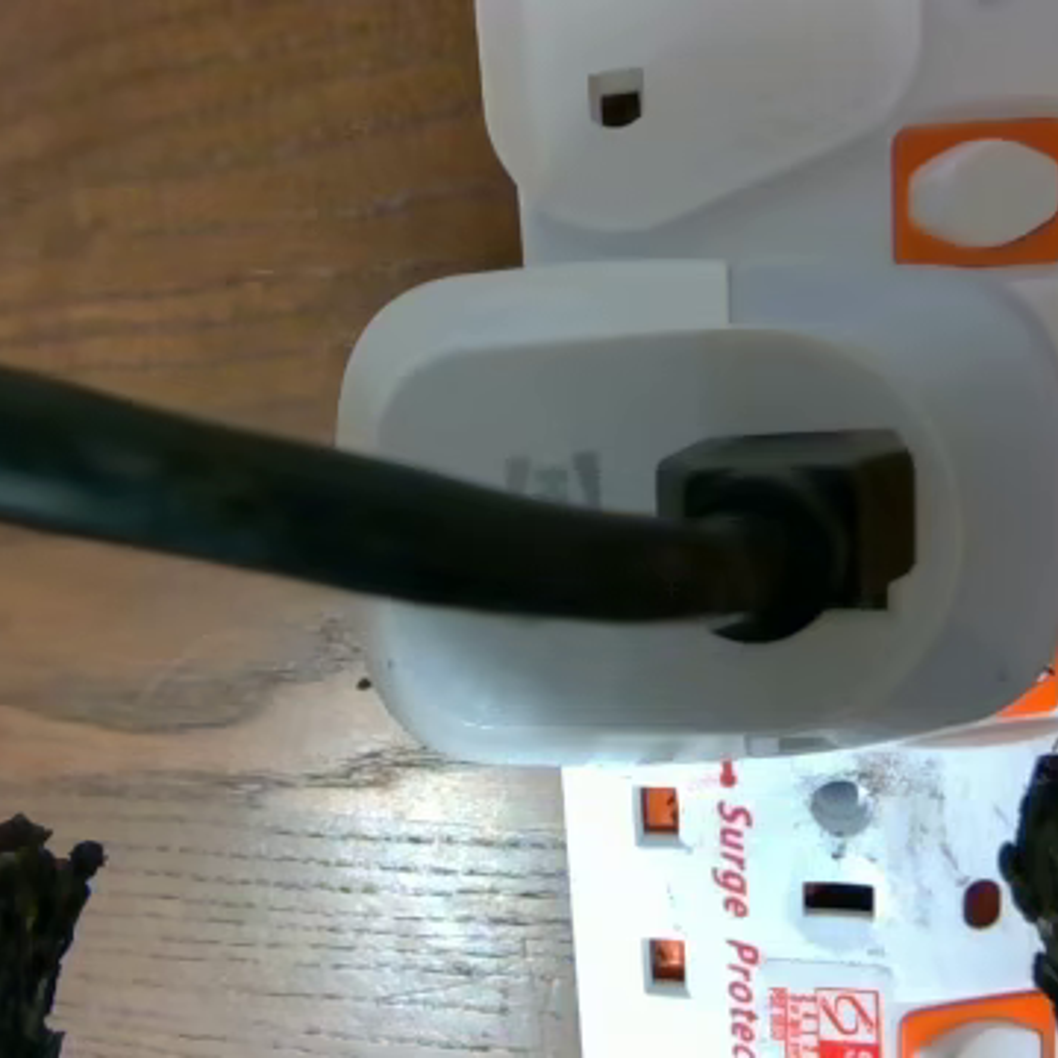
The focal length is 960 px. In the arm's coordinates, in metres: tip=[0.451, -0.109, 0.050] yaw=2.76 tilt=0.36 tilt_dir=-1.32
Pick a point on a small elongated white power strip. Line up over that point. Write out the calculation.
Small elongated white power strip: at (856, 133)
Going straight down, the gripper lands at: (555, 749)
Error right in the image ≈ 0.032 m
Error up in the image ≈ 0.075 m
Image right, in the arm's axes = (cos(yaw), sin(yaw)) = (cos(2.76), sin(2.76)) = (-0.928, 0.372)
Image up, in the arm's axes = (-sin(yaw), cos(yaw)) = (-0.372, -0.928)
Move = error right × image right + error up × image up = 0.032 × (-0.928, 0.372) + 0.075 × (-0.372, -0.928) = (-0.058, -0.058) m
Goal = tip + move = (0.451, -0.109) + (-0.058, -0.058) = (0.393, -0.167) m
Distance to move = √((-0.058)² + (-0.058)²) = 0.082 m
Lined up to begin with (within 0.02 m)? 0.082 ≥ 0.02, so no
